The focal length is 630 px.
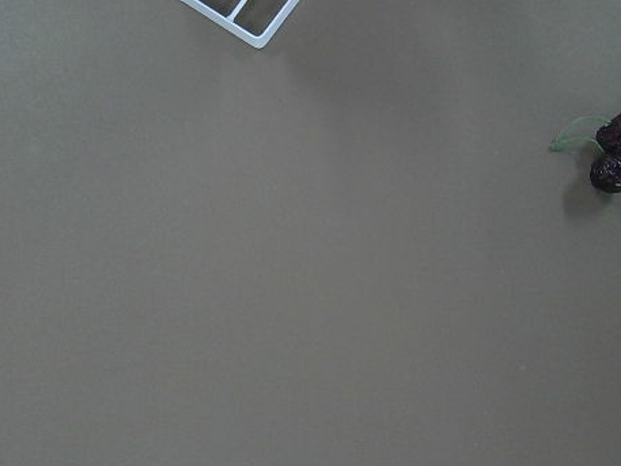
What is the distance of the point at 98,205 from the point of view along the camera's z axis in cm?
40.8

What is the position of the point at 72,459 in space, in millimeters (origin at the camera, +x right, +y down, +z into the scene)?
(-140, 133, 379)

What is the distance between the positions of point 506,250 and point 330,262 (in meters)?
0.11

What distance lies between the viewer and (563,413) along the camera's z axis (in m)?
0.39

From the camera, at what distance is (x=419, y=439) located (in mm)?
382

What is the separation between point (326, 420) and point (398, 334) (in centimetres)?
6.8

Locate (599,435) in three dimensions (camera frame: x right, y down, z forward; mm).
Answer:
(175, 123, 384)

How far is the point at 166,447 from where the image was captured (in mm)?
380

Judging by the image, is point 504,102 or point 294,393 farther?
point 504,102

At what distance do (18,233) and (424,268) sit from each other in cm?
25.9

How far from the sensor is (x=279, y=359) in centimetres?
39.1

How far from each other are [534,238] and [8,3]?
0.39 metres

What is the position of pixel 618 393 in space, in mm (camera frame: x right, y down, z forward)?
(190, 99, 388)

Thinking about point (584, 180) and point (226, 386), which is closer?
point (226, 386)

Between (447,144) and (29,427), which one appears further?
(447,144)

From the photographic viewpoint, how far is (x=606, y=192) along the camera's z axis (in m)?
0.41

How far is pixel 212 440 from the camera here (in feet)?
1.25

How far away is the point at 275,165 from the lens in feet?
1.36

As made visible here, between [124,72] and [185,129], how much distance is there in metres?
0.06

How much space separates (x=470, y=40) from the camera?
17.07 inches

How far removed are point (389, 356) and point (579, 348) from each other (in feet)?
0.39
